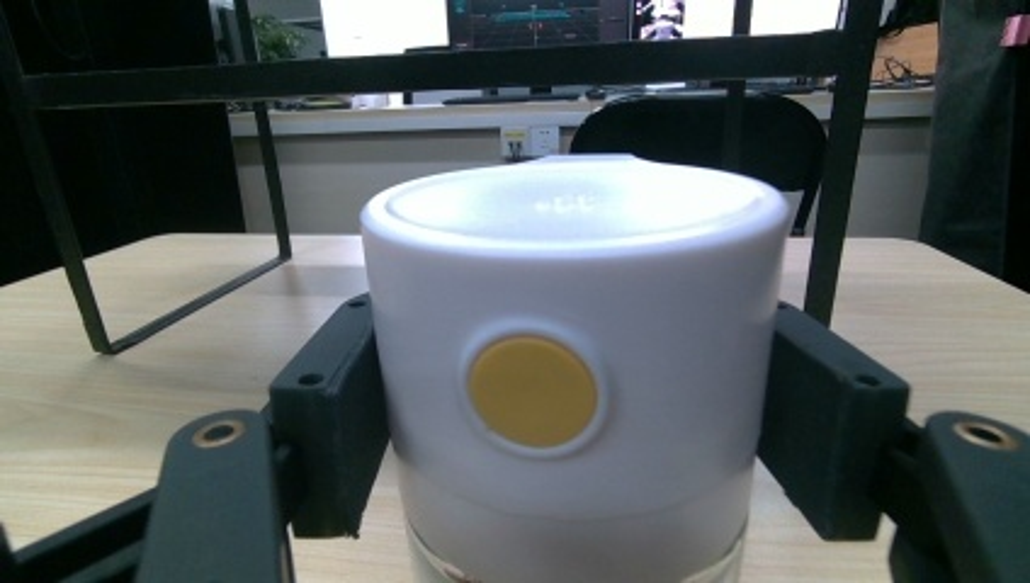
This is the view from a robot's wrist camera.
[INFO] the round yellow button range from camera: 62 millimeters
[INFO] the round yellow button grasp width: 15 millimeters
